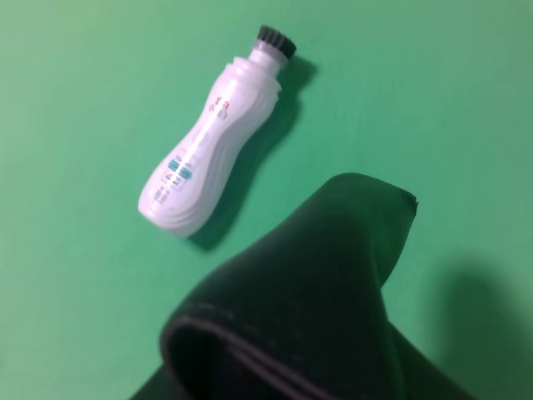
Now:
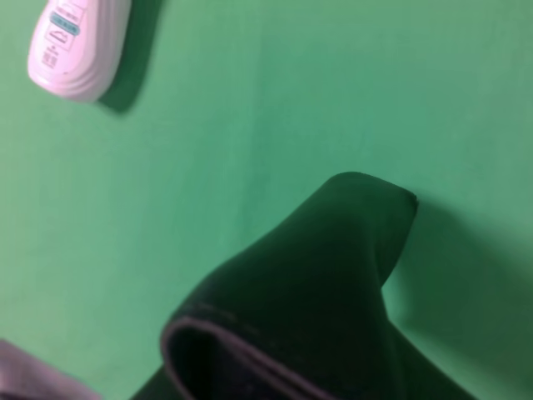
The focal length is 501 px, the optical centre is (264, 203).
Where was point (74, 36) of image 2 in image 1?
[186, 179]
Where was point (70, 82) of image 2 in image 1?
[173, 216]
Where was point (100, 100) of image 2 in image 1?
[192, 237]
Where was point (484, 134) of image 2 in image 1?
out of view
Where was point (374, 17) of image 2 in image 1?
[444, 188]
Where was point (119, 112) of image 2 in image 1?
[205, 250]
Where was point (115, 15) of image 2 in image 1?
[222, 168]
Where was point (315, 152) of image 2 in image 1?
[387, 300]
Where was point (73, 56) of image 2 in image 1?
[182, 195]
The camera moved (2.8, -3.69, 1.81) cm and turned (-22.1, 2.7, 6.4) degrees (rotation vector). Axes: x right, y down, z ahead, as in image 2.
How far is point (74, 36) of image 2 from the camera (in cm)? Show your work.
In image 1: (186, 179)
Lens distortion: small
With the camera's turn undone = (186, 179) rotated by (22.1, -2.7, -6.4) degrees = (138, -18)
Disparity in x = 138 - 74 = 64 px
Pixels from centre = 138 - 264 = -126 px
Depth = (focal length × move right - pixels from centre × move ahead) / disparity = (501 × 2.8 - (-126) × 1.81) / 64 = (1402.8 - (-228.06)) / 64 = 1630.86 / 64 = 25.5 cm
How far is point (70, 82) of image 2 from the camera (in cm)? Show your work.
In image 1: (173, 216)
Lens distortion: small
With the camera's turn undone = (173, 216) rotated by (22.1, -2.7, -6.4) degrees = (132, 27)
Disparity in x = 132 - 70 = 62 px
Pixels from centre = 132 - 264 = -132 px
Depth = (focal length × move right - pixels from centre × move ahead) / disparity = (501 × 2.8 - (-132) × 1.81) / 62 = (1402.8 - (-238.92)) / 62 = 1641.72 / 62 = 26.5 cm
